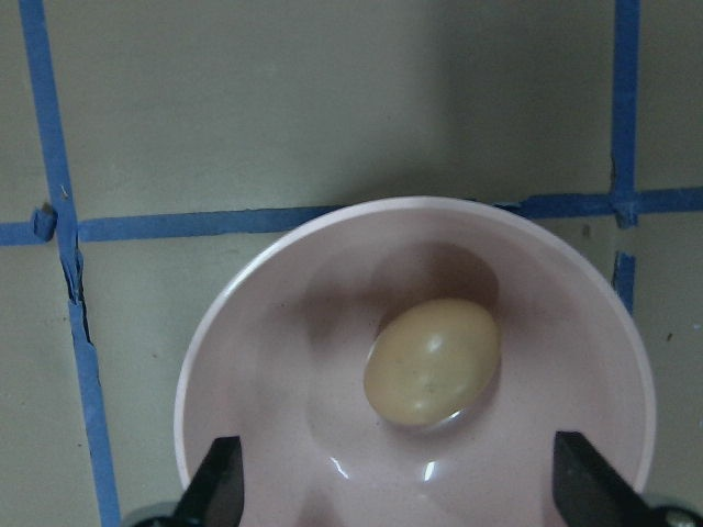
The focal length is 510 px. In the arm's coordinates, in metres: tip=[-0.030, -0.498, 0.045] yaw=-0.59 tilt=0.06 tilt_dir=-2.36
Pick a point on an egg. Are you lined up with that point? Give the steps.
Egg: pixel (419, 379)
Going straight down, the gripper lands at: (389, 409)
Error right in the image ≈ 0.011 m
Error up in the image ≈ 0.012 m
Image right, in the arm's axes = (cos(yaw), sin(yaw)) = (cos(-0.59), sin(-0.59)) = (0.831, -0.556)
Image up, in the arm's axes = (-sin(yaw), cos(yaw)) = (0.556, 0.831)
Move = error right · image right + error up · image up = 0.011 · (0.831, -0.556) + 0.012 · (0.556, 0.831) = (0.016, 0.004) m
Target = tip + move = (-0.030, -0.498) + (0.016, 0.004) = (-0.014, -0.494) m
Distance to move = √(0.016² + 0.004²) = 0.016 m
Lined up (within 0.02 m)? 0.016 < 0.02, so yes
